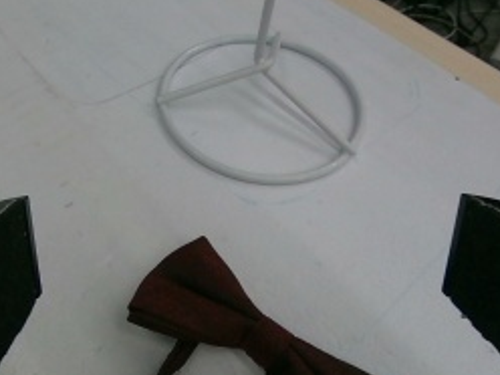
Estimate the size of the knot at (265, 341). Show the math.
True size ~ 1.8 cm
Edges: (253, 357), (279, 326)
Apparent size = sqrt((279 - 253)**2 + (357 - 326)**2) = 40 px
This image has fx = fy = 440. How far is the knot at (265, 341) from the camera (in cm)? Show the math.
Depth = focal length * true size / apparent size = 440 * 1.8 / 40 = 19.8 cm
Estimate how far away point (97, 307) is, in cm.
20.6
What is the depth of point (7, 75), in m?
0.30
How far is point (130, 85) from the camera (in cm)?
29.6
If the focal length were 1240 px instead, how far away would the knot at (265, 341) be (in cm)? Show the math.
Depth = focal length * true size / apparent size = 1240 * 1.8 / 40 = 55.8 cm
